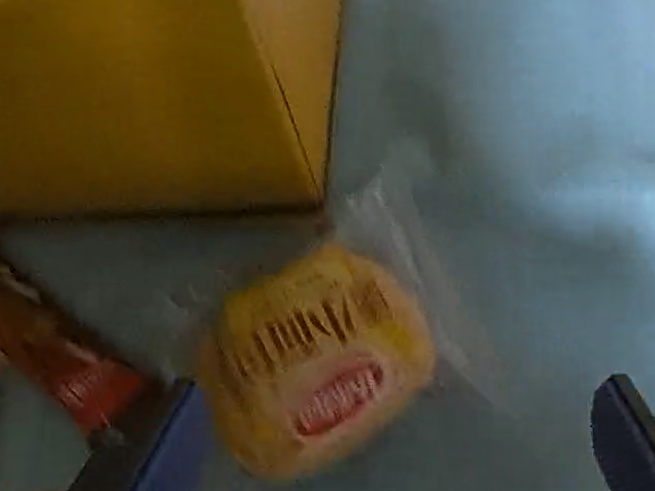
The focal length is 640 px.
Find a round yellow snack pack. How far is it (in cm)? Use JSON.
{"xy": [320, 374], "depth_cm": 16.1}
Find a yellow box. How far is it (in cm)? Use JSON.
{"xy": [53, 86], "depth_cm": 14.9}
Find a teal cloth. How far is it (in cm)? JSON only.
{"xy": [516, 167], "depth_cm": 22.5}
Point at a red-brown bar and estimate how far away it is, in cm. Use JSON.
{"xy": [41, 343], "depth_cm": 18.9}
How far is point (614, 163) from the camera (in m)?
0.221
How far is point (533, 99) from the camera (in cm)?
24.0
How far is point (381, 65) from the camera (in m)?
0.255
